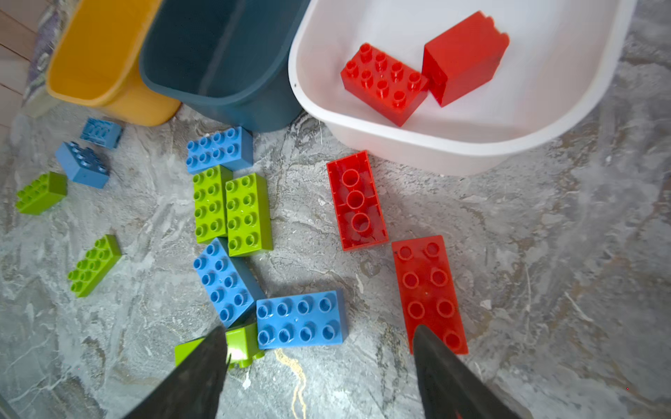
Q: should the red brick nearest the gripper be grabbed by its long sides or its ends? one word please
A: sides
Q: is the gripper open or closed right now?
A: the gripper is open, with a clear gap between its two dark fingers.
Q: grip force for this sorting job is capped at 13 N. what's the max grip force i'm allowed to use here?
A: the grip force is capped at 13 N.
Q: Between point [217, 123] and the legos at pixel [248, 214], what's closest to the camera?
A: the legos at pixel [248, 214]
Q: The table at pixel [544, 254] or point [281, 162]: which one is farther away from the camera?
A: point [281, 162]
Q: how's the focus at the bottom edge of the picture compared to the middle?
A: blurrier at the bottom edge
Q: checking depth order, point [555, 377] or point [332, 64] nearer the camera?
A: point [555, 377]
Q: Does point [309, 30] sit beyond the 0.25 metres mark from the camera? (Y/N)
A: N
